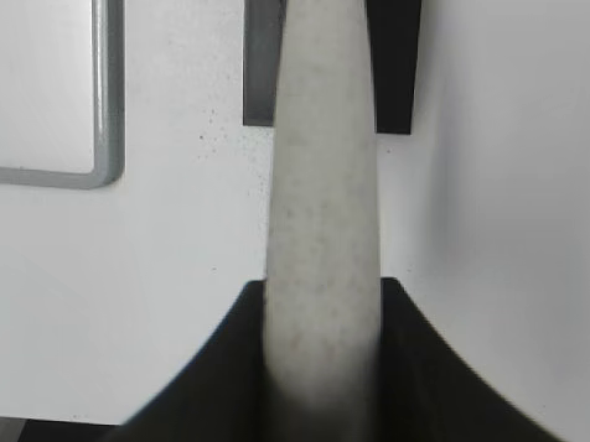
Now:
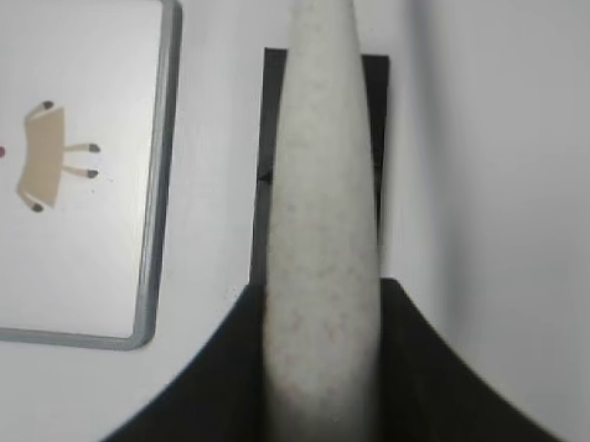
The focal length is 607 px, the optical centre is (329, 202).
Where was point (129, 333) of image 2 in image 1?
[90, 168]
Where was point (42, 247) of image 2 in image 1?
out of view
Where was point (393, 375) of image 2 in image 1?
on the gripper
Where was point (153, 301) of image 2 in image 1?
[116, 127]
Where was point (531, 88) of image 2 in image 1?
out of view
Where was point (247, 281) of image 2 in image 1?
[240, 101]
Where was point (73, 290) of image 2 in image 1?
[10, 111]
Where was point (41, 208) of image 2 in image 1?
out of view
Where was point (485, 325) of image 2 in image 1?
[557, 156]
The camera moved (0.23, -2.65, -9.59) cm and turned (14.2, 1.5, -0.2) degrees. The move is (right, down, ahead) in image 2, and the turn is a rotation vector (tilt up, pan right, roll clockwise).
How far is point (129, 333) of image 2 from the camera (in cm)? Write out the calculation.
Same point in image 1: (90, 168)
Lens distortion: small
Corrected for the turn = (90, 168) rotated by (-14.2, -1.5, 0.2) degrees = (67, 319)
Parallax in x = 67 - 129 = -62 px
Pixels from centre = 67 - 329 = -262 px
Depth = (focal length * move right - pixels from centre * move ahead) / parallax = (607 * 0.23 - (-262) * (-9.59)) / (-62) = (139.61 - 2512.58) / (-62) = -2372.97 / (-62) = 38.3 cm
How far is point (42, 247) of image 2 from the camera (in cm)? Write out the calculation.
Same point in image 1: out of view, so can't triangulate
Depth by eye: about 37.9 cm
